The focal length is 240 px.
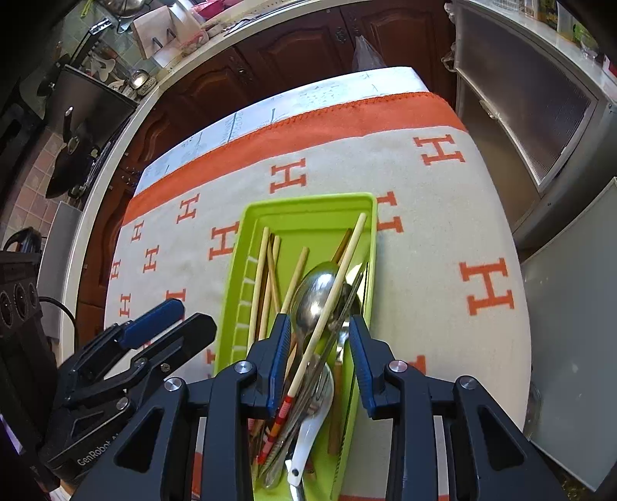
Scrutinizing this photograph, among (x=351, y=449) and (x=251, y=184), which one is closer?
(x=351, y=449)

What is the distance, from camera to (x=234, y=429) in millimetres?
50

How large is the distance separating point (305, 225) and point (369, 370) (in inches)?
6.26

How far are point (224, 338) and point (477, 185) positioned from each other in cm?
27.1

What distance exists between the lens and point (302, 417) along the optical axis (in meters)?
0.165

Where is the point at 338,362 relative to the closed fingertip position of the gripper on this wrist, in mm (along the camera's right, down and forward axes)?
(14, 37, 39)

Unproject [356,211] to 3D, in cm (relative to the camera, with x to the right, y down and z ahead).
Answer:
(3.1, -4.3, 18.8)

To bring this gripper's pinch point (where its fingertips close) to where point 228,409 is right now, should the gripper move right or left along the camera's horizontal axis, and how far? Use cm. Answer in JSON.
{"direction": "left", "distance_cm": 2.7}

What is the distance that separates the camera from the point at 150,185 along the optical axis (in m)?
0.415

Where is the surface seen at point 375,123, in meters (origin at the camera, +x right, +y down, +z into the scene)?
(0.069, -0.172, 0.245)

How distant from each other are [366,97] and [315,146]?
12.0 centimetres

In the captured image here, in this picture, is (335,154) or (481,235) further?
(335,154)

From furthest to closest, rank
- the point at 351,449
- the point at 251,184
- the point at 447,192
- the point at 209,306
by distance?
1. the point at 251,184
2. the point at 209,306
3. the point at 447,192
4. the point at 351,449

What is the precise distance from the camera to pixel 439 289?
6.84 inches

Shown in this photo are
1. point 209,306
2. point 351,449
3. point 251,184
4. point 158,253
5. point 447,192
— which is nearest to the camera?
point 351,449

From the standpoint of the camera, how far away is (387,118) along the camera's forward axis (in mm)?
241

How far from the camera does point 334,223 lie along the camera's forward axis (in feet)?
0.687

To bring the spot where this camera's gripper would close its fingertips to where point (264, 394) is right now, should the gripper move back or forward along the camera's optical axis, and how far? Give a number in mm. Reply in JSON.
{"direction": "back", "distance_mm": 61}

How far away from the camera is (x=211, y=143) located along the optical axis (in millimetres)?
364

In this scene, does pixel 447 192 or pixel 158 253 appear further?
pixel 158 253

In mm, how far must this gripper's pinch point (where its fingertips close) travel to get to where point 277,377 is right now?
56

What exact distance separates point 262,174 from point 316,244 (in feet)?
0.428

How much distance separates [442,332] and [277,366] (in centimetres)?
14.1

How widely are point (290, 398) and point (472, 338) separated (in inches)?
5.95

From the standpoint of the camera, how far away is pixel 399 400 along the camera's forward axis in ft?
0.229

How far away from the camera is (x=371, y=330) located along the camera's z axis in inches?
7.21

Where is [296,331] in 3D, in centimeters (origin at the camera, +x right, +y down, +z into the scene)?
(-1.8, 5.4, 18.8)
